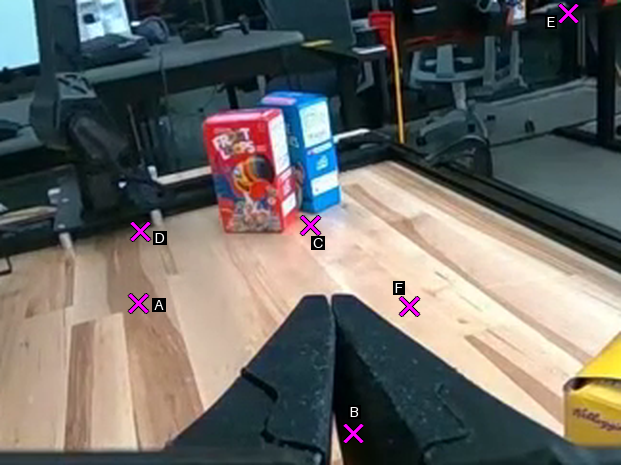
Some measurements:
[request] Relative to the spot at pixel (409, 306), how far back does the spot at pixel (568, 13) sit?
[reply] 228.4 centimeters more distance.
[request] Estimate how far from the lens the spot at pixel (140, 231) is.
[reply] The spot at pixel (140, 231) sits about 72.1 centimeters away.
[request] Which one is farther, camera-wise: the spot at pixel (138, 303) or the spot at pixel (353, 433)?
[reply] That would be the spot at pixel (138, 303).
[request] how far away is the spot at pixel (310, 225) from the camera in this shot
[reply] It's 66.4 centimeters away.
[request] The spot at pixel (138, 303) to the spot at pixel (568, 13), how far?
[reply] approx 275.9 centimeters
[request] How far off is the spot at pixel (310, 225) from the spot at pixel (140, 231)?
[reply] Looks like 20.6 centimeters.
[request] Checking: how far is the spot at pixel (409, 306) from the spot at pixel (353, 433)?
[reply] I'd say 40.2 centimeters.
